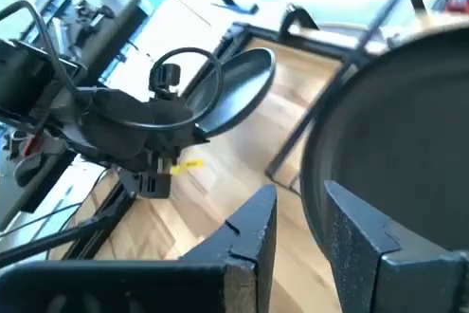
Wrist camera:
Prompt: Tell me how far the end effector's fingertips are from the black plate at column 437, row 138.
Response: approx. 156 millimeters

